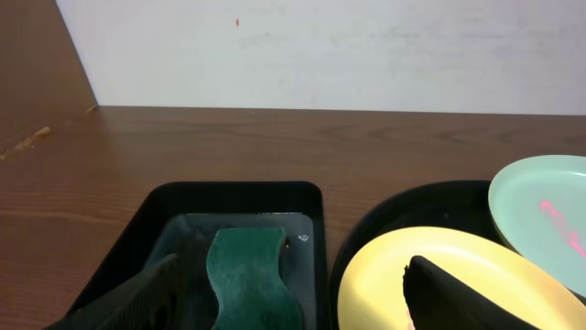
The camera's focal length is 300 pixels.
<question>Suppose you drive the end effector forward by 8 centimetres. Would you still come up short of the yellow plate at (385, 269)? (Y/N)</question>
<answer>Y</answer>
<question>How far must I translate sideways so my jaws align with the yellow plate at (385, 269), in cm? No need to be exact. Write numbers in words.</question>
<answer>eight centimetres right</answer>
